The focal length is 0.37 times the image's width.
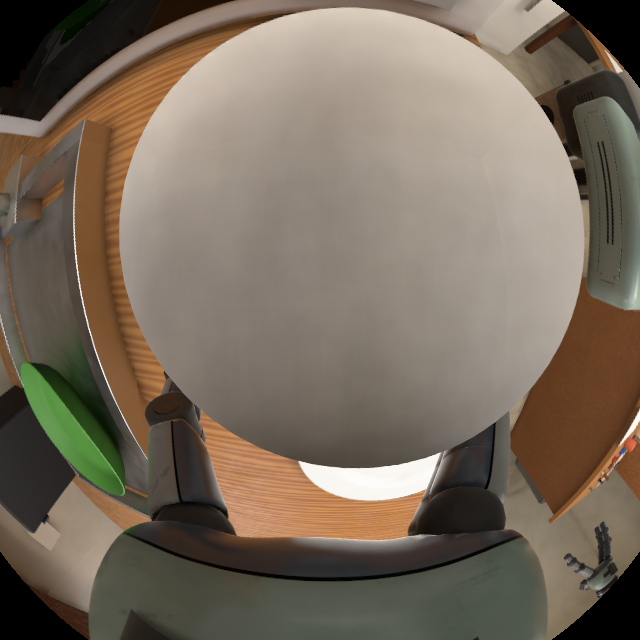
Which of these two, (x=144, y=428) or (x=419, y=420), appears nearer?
(x=419, y=420)

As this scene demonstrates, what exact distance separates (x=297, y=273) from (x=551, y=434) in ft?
7.059

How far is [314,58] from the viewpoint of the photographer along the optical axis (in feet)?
0.050

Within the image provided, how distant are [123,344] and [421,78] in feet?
1.117

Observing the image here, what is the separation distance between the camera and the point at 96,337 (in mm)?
182

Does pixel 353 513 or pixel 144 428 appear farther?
pixel 353 513

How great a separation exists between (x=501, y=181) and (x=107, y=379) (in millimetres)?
333

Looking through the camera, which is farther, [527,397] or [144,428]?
[527,397]

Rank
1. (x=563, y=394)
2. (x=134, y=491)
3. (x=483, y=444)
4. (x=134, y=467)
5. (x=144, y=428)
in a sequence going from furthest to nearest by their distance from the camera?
(x=563, y=394) → (x=134, y=491) → (x=134, y=467) → (x=144, y=428) → (x=483, y=444)

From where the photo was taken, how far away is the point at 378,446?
0.031 m

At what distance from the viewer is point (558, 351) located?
107.7 centimetres

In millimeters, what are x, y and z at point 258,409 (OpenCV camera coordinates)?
(-8, 12, 29)

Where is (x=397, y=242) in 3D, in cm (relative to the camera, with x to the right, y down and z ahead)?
(0.8, -0.8, 2.2)

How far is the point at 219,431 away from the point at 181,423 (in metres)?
0.244

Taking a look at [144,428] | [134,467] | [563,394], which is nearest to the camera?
[144,428]

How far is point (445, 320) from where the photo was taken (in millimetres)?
25

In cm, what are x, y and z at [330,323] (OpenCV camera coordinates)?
(0.1, 0.0, 2.5)

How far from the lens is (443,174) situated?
20 millimetres

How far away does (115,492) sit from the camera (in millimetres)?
281

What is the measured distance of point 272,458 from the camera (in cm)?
27.9

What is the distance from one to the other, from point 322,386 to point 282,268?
1.4cm

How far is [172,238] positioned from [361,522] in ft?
1.756

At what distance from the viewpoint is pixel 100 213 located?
0.560 ft
